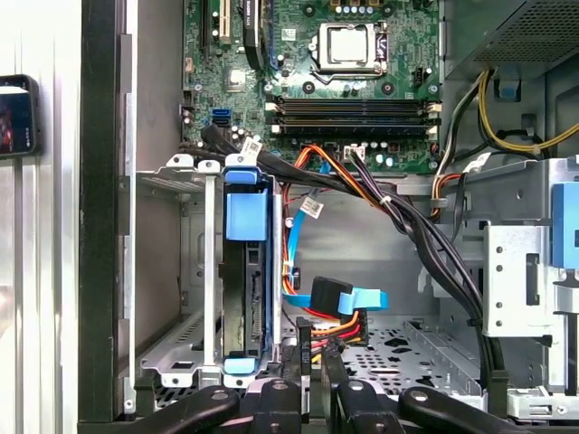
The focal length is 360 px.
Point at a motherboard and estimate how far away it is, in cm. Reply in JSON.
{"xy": [335, 74], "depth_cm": 33.4}
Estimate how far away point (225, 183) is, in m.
0.203
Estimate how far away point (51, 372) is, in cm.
35.8
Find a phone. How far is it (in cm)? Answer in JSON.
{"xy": [19, 89], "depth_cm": 34.5}
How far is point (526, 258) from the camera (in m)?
0.192
